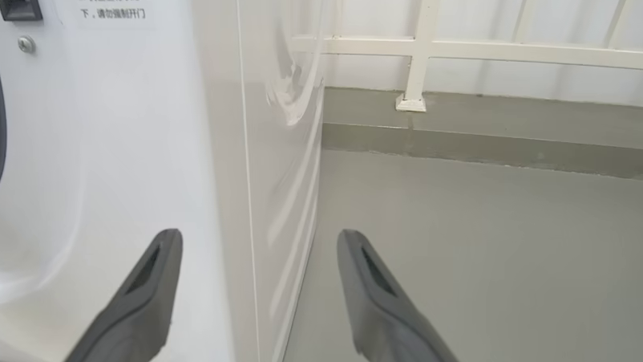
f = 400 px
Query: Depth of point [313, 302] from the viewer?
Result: Around 57.5 cm
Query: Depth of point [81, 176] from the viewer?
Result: Around 18.6 cm
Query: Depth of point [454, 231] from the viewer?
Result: Around 74.2 cm
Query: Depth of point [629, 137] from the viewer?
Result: Around 97.5 cm
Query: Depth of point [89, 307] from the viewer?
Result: Around 24.0 cm
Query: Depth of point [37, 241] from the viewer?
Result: Around 23.7 cm
